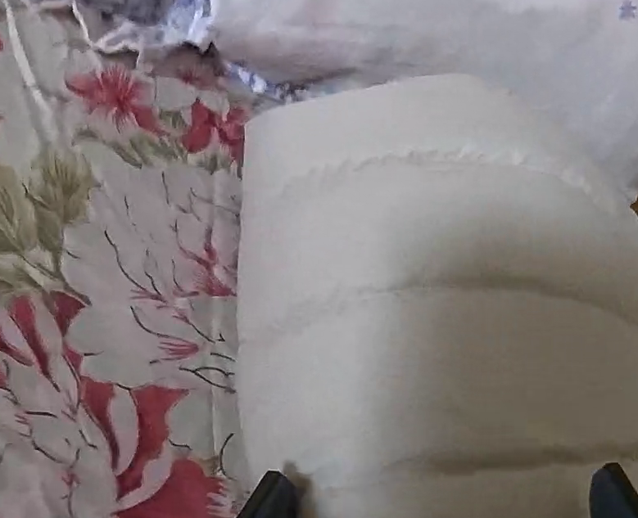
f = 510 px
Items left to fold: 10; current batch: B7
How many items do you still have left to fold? 10 items
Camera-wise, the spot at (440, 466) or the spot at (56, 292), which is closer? the spot at (440, 466)
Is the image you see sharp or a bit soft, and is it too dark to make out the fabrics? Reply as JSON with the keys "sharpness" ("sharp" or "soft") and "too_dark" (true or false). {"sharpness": "soft", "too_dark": false}
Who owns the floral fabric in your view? Can't tell from the photo.
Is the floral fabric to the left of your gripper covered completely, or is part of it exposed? Part of the floral fabric is exposed.
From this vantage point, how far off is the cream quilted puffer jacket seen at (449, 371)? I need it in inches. around 4.5 inches
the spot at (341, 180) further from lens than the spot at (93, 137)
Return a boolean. false
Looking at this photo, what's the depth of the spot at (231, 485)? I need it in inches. around 5.9 inches
